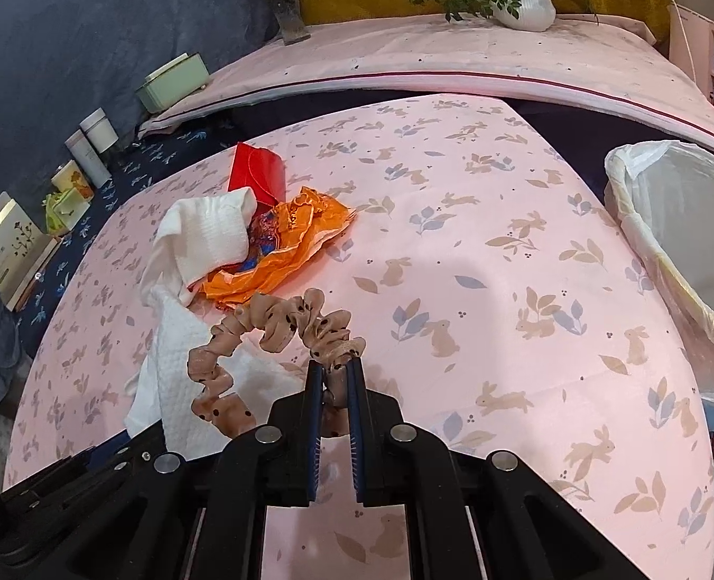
Q1. What's the camera depth reading for point column 226, row 344? Measure in metres. No need to be exact. Number only.
A1. 0.12

Q2. Point column 87, row 156 — depth? Measure in metres. No need to be exact. Number only.
A2. 0.62

Q3. Is the distance from the camera to point column 112, row 363 smaller than the distance from the camera to point column 369, row 37? True or false?
A3. True

